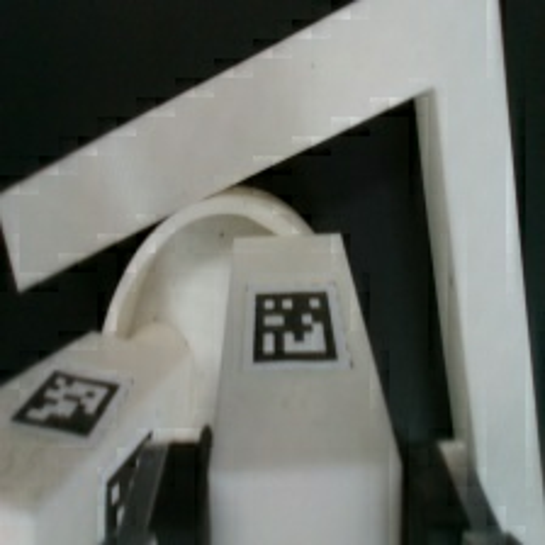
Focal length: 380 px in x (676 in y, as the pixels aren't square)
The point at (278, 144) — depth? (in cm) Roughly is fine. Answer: Estimated at 13 cm.
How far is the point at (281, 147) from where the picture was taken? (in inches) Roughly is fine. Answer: Somewhere near 5 in.
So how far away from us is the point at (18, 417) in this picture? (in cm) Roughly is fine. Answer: The point at (18, 417) sits about 12 cm away.
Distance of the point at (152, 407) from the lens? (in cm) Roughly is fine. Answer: 13 cm from the camera.
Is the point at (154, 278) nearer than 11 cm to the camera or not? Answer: no
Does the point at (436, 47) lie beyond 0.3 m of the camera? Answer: no
